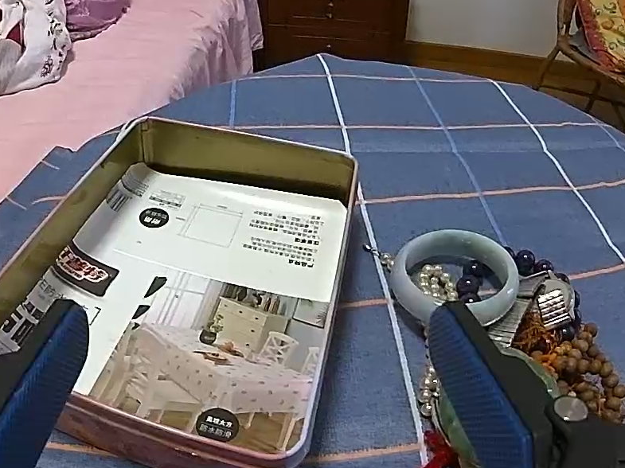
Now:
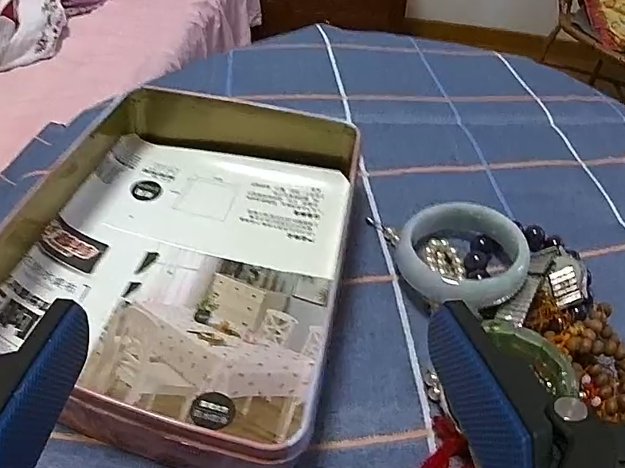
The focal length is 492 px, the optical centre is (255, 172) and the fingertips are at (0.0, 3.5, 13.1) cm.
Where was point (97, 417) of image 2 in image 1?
[109, 430]
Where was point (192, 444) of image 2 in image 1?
[196, 454]
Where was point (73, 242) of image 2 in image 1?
[85, 266]
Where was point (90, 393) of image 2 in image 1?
[101, 406]
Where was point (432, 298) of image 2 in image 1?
[425, 320]
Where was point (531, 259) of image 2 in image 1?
[521, 282]
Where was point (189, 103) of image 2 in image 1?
[194, 134]
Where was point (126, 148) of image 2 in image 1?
[135, 176]
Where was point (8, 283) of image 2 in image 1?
[23, 305]
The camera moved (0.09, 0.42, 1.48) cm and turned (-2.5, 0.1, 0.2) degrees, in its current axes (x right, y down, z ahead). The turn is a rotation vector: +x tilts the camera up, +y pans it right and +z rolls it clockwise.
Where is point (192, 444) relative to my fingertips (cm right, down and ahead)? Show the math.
Match in image 1: (196, 454)
Lens distortion: too large to triangulate
Estimated depth ≈ 14.4 cm
Right of the camera ≈ -2.1 cm
Down from the camera ≈ 9.0 cm
From the fingertips = (right, down, depth) - fingertips = (-2.1, 9.0, 14.4) - (0.0, 3.5, 13.1) = (-2.1, 5.5, 1.3) cm
Between the fingers? no
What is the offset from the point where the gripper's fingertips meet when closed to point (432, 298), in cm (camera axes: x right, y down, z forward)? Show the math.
Match in image 1: (425, 320)
Lens distortion: too large to triangulate
Estimated depth ≈ 22.2 cm
Right of the camera ≈ 8.6 cm
Down from the camera ≈ 6.1 cm
From the fingertips = (right, down, depth) - fingertips = (8.6, 6.1, 22.2) - (0.0, 3.5, 13.1) = (8.6, 2.6, 9.1) cm
Between the fingers? no
